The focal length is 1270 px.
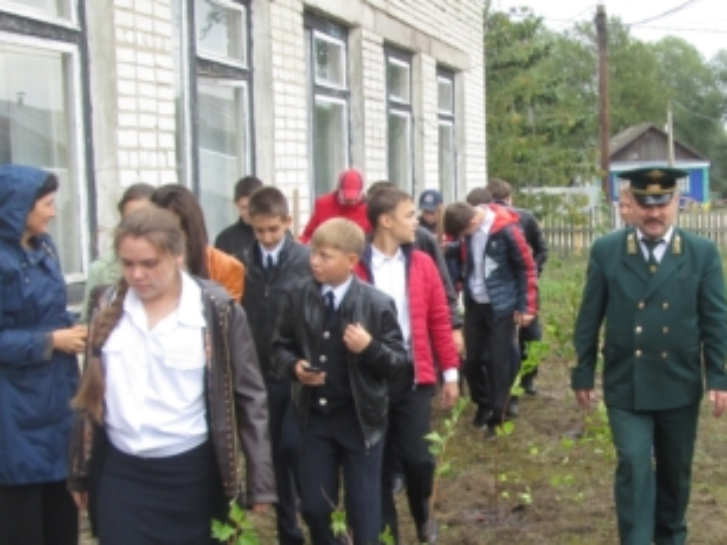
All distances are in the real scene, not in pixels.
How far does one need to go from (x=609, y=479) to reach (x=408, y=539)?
187 cm

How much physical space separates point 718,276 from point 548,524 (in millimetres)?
1747

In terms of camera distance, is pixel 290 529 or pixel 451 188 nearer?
pixel 290 529

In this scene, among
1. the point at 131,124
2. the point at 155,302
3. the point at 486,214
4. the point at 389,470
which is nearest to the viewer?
the point at 155,302

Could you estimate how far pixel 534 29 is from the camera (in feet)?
111

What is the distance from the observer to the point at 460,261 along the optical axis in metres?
9.32

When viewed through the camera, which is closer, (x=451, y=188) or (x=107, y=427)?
(x=107, y=427)

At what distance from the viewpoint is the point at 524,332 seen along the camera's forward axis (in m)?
9.72

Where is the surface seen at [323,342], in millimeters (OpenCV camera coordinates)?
(-159, 276, 5002)

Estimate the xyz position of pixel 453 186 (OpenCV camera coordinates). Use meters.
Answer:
(1.13, -1.09, 16.12)

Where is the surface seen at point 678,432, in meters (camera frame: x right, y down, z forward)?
(1.41, 0.71, 5.67)

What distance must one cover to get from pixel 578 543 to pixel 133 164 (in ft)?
10.5

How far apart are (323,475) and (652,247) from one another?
6.09 feet

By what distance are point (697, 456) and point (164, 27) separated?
4.49m

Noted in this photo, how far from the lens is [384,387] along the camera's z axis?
5038 millimetres

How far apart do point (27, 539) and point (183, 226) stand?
1.38 meters

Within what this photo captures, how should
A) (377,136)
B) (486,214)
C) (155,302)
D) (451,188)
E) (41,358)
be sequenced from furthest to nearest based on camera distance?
(451,188) > (377,136) > (486,214) > (41,358) > (155,302)

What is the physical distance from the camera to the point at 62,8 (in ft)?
22.0

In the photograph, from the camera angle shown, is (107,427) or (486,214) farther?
(486,214)

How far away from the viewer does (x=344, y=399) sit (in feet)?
16.4

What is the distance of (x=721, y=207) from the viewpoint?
64.6m

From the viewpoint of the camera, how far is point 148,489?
371 cm

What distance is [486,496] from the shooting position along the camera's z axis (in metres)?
7.37
